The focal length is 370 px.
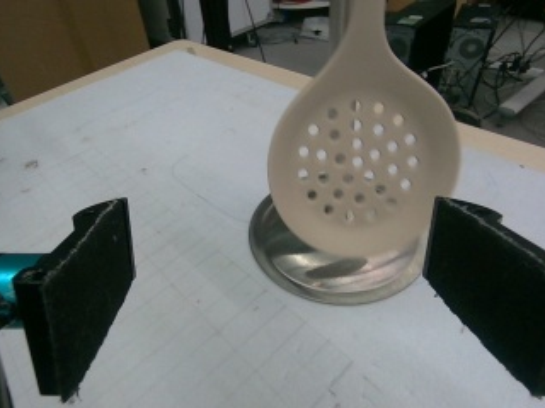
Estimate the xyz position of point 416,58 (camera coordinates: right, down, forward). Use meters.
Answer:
(0.580, -0.592, 1.554)

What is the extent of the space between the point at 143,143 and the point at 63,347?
16.40 inches

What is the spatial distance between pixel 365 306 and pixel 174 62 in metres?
0.552

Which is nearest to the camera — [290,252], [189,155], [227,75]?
[290,252]

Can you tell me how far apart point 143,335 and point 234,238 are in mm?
107

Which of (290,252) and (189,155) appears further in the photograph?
(189,155)

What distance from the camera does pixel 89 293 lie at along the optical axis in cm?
7.4

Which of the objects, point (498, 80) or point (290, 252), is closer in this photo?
point (290, 252)

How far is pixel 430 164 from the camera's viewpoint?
7.89 inches

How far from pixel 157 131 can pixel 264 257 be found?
259mm

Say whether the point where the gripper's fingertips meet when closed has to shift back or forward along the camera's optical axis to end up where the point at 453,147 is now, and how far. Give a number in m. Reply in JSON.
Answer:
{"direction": "forward", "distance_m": 0.079}

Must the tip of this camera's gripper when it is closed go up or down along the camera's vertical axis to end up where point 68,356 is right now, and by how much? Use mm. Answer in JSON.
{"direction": "down", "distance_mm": 22}

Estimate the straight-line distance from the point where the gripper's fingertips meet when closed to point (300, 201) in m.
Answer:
0.100

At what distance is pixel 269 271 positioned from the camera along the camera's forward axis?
0.290m

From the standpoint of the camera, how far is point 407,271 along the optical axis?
0.279m

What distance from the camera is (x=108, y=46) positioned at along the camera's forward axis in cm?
179.9

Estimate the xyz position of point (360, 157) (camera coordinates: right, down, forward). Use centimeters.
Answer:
(4.6, -2.5, 20.4)

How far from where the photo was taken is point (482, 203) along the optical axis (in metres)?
0.334

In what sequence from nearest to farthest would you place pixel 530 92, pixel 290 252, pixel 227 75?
pixel 290 252, pixel 227 75, pixel 530 92

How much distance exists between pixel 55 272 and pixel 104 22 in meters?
2.057

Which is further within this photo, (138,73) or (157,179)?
(138,73)

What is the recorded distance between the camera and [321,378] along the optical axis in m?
0.231

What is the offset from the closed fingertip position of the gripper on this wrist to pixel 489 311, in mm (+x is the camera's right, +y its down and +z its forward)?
(44, 15, -35)

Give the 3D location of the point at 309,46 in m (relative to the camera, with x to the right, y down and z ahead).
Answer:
(0.223, -0.985, 2.335)

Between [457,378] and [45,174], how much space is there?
44.5 centimetres

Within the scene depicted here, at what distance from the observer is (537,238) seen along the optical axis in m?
0.301

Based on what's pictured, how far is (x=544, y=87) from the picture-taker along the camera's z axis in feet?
5.277
